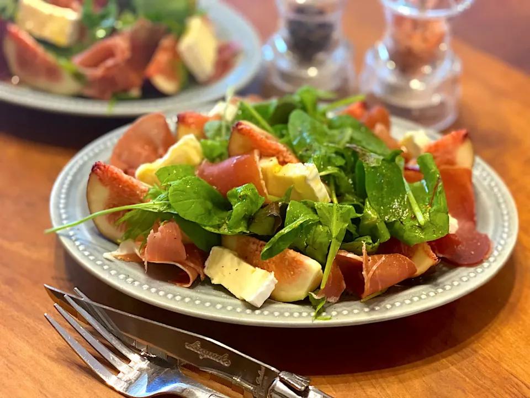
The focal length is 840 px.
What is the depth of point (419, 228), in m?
0.42
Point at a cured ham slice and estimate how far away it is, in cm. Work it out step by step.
Pixel: (166, 252)
Edges: (123, 241), (203, 263)
Apparent size = √((203 − 123)² + (263 − 241)²) = 83 px
Physical size ≈ 4.2 cm
Depth = focal length × physical size / apparent size = 840 × 4.2 / 83 = 42.5 cm
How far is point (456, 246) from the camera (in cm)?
44.0
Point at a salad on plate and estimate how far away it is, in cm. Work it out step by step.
Pixel: (286, 199)
Edges: (88, 189), (472, 205)
Apparent size = √((472 − 88)² + (205 − 189)²) = 384 px
Physical size ≈ 20.2 cm
Depth = focal length × physical size / apparent size = 840 × 20.2 / 384 = 44.2 cm
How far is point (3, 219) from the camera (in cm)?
49.9
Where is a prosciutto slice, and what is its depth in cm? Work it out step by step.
Pixel: (464, 216)
Edges: (445, 165), (471, 265)
Apparent size = √((471 − 445)² + (265 − 165)²) = 103 px
Physical size ≈ 5.6 cm
Depth = focal length × physical size / apparent size = 840 × 5.6 / 103 = 45.7 cm
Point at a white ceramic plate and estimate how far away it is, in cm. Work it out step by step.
Pixel: (281, 313)
Edges: (63, 244), (503, 263)
Apparent size = √((503 − 63)² + (263 − 244)²) = 440 px
Physical size ≈ 22.3 cm
Depth = focal length × physical size / apparent size = 840 × 22.3 / 440 = 42.6 cm
